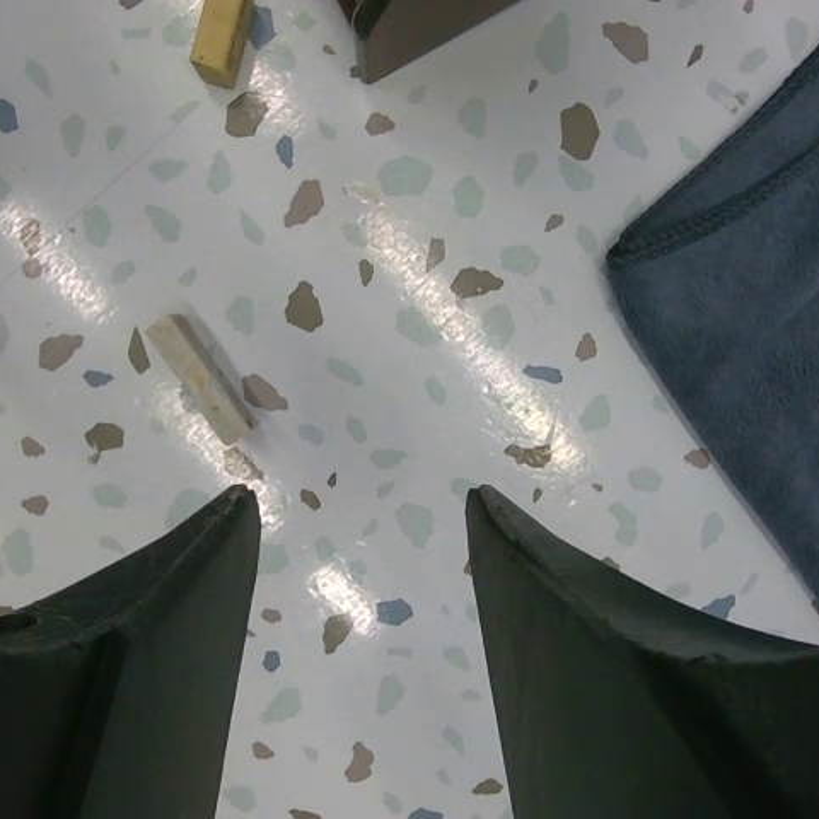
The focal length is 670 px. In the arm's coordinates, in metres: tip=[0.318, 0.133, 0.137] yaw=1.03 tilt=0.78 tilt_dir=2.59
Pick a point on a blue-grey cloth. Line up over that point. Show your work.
Blue-grey cloth: at (756, 277)
Going straight down, the gripper lands at: (358, 434)
Gap right in the picture: about 0.153 m
Gap up in the picture: about 0.063 m
Picture right, in the arm's axes = (cos(yaw), sin(yaw)) = (cos(1.03), sin(1.03)) = (0.515, 0.857)
Picture up, in the arm's axes = (-sin(yaw), cos(yaw)) = (-0.857, 0.515)
Move = gap right * picture right + gap up * picture up = 0.153 * (0.515, 0.857) + 0.063 * (-0.857, 0.515) = (0.025, 0.164) m
Goal = tip + move = (0.318, 0.133) + (0.025, 0.164) = (0.343, 0.297) m
Distance to move = sqrt(0.025^2 + 0.164^2) = 0.166 m
Lined up to begin with (within 0.02 m)? 0.166 >= 0.02, so no
